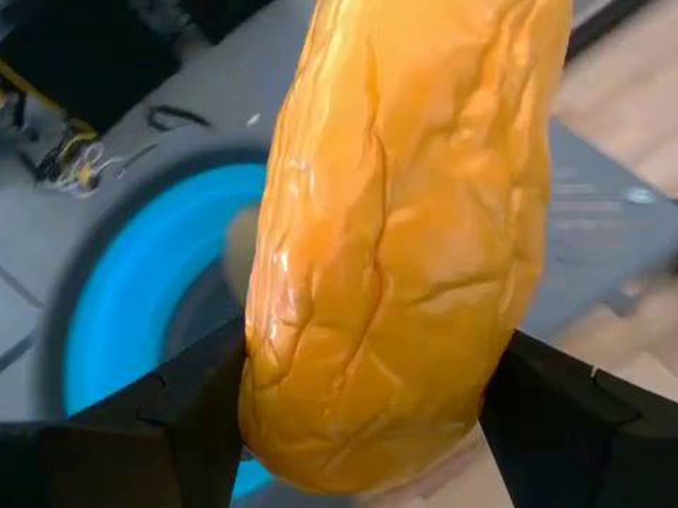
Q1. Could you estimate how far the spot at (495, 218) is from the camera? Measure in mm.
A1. 73

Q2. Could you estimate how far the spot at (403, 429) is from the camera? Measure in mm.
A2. 80

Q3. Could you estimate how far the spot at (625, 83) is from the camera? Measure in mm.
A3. 454

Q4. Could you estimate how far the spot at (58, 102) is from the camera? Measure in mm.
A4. 1974

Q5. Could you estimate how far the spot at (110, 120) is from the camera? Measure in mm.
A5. 2166

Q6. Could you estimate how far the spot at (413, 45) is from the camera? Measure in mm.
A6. 70

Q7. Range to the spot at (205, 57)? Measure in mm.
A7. 2202

